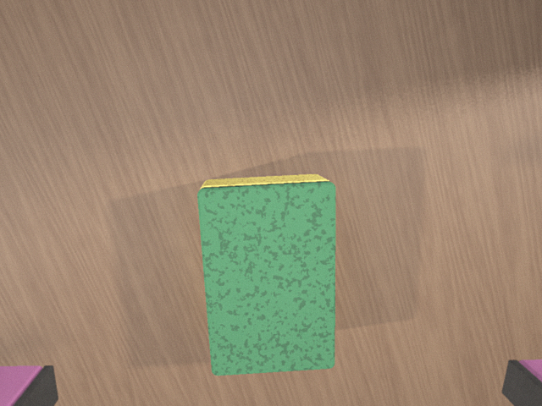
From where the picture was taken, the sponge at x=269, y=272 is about 15.3 cm away.
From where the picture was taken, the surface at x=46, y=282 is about 17.5 cm away.
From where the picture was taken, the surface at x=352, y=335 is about 19.8 cm away.
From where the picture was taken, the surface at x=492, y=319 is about 20.4 cm away.
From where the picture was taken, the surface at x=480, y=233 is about 19.2 cm away.
